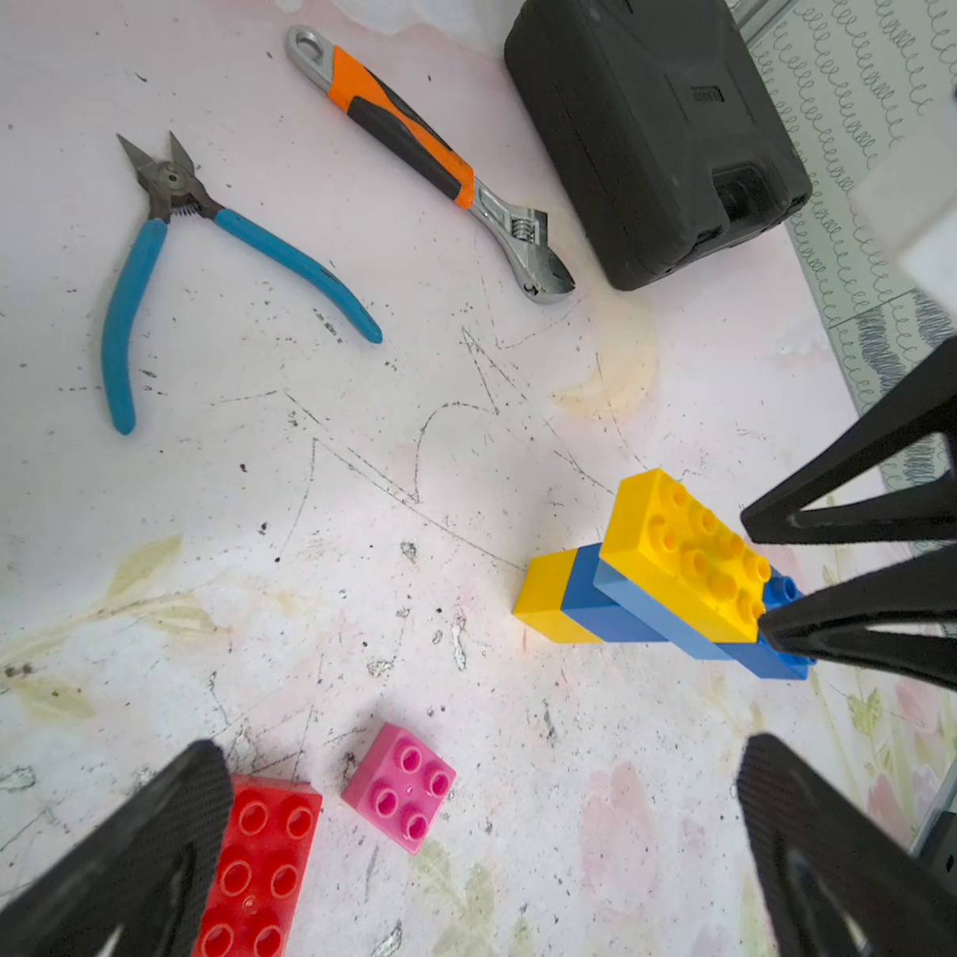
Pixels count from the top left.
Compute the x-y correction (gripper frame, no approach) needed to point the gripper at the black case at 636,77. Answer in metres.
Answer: right by 0.098 m, up by 0.141 m
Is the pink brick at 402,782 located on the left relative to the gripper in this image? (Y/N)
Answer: Y
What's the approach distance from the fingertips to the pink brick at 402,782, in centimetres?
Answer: 7.4 cm
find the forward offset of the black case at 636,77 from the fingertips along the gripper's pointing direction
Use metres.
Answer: 0.350 m
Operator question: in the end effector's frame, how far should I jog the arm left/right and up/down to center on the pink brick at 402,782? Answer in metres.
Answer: left by 0.032 m, down by 0.113 m
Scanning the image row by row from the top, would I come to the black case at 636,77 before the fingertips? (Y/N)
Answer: Y
